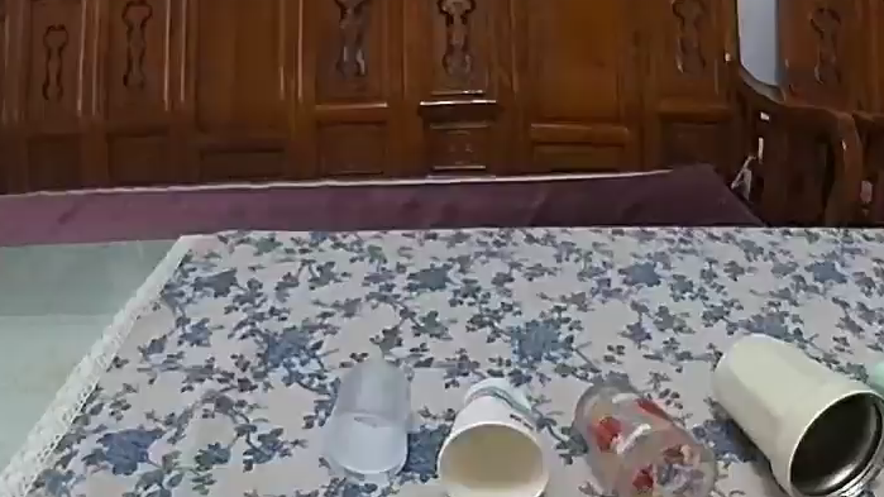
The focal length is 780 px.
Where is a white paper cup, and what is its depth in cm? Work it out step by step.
Pixel: (493, 457)
Edge pixels: (442, 446), (544, 446)
Apparent size = 544 - 442 = 102 px
Physical size ≈ 6.5 cm
Distance = focal length · physical size / apparent size = 780 · 6.5 / 102 = 49.7 cm
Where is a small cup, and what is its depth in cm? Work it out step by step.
Pixel: (367, 423)
Edge pixels: (331, 415), (409, 425)
Apparent size = √((409 - 331)² + (425 - 415)²) = 79 px
Physical size ≈ 5.8 cm
Distance = focal length · physical size / apparent size = 780 · 5.8 / 79 = 57.3 cm
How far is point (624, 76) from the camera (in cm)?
156.1
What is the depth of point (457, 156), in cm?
157.7
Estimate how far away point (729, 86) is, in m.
1.559
